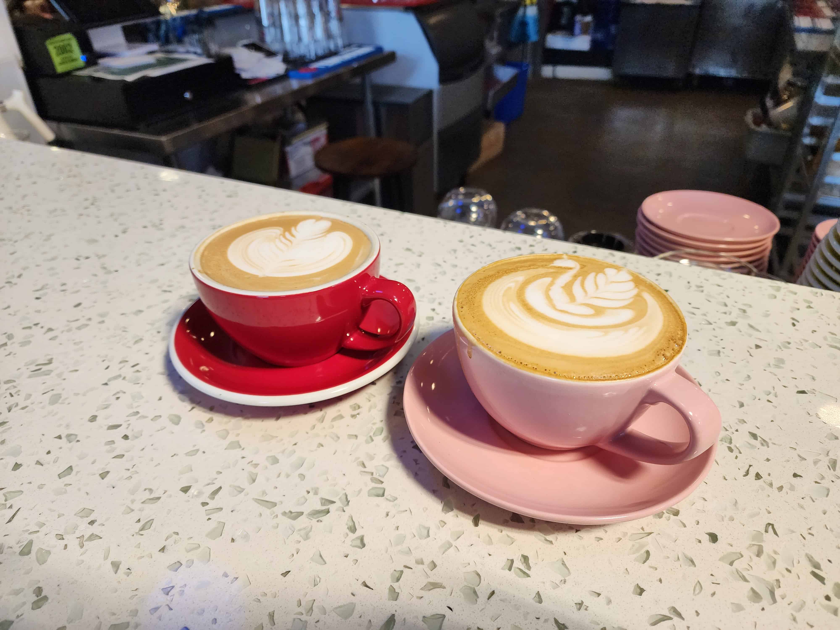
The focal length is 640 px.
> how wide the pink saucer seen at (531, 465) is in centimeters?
14.6 cm
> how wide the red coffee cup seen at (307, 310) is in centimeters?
11.5 cm
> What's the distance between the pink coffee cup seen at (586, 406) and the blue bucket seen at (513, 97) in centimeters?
284.6 cm
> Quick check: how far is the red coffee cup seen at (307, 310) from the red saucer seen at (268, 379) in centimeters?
5.9 cm
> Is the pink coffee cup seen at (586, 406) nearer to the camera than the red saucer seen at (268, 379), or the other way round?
the pink coffee cup
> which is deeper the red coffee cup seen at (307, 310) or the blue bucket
the blue bucket
